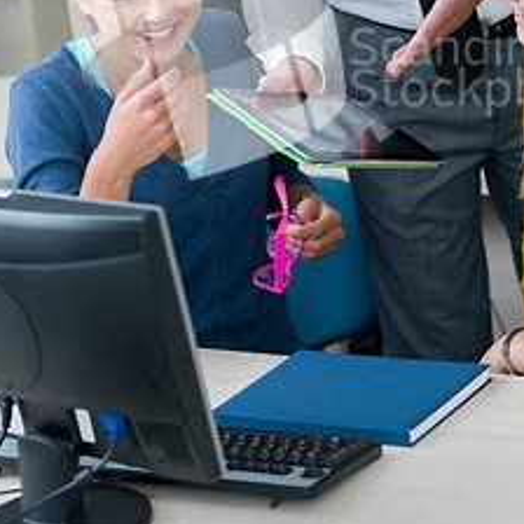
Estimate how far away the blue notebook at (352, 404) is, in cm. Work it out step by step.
Endpoints: (215, 416), (489, 377)
Physical span ≈ 29.4 cm
Span in the image = √((489 − 215)² + (416 − 377)²) = 277 px
Focal length ≈ 1860 px
Distance from the camera = focal length × physical span ÷ span in the image = 1860 × 29.4 ÷ 277 = 197.4 cm
